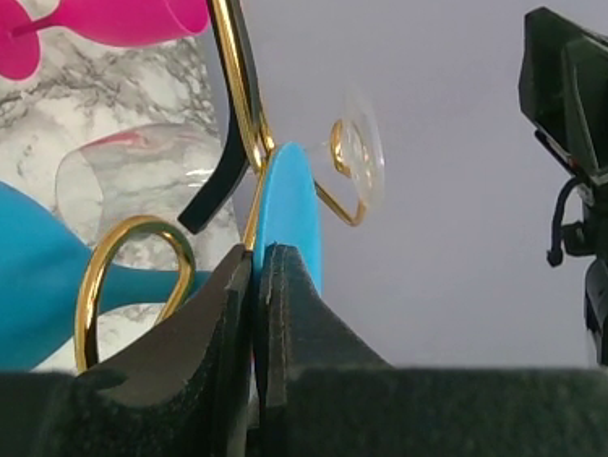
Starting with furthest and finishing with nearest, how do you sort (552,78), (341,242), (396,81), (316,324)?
(341,242)
(396,81)
(552,78)
(316,324)

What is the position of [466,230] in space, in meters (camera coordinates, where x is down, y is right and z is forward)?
(0.002, 0.211, 0.837)

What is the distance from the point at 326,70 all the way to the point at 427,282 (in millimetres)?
318

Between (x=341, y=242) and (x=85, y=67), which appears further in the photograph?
(x=341, y=242)

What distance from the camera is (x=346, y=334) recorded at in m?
0.091

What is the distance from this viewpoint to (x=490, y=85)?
0.795 m

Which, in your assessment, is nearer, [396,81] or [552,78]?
[552,78]

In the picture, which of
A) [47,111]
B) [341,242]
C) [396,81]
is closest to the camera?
[47,111]

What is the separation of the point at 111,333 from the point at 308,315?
51.9 centimetres

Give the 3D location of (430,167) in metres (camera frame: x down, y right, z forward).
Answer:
(-0.081, 0.166, 0.837)

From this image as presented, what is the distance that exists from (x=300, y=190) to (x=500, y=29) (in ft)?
2.255

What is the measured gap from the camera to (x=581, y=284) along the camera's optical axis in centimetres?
80.5

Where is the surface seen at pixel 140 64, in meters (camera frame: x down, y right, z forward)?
(-0.185, -0.184, 0.697)

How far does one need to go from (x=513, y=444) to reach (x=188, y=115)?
78.9cm

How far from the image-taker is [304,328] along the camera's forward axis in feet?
0.307

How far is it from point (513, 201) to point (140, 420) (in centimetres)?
81.8

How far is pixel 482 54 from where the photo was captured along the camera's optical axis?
0.793 m

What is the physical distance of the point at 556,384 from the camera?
0.112ft

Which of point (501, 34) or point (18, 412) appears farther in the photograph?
point (501, 34)

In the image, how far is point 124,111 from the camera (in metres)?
0.652

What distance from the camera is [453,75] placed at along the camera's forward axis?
808mm

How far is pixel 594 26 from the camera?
0.746 metres

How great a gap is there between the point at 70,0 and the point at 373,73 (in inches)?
18.62
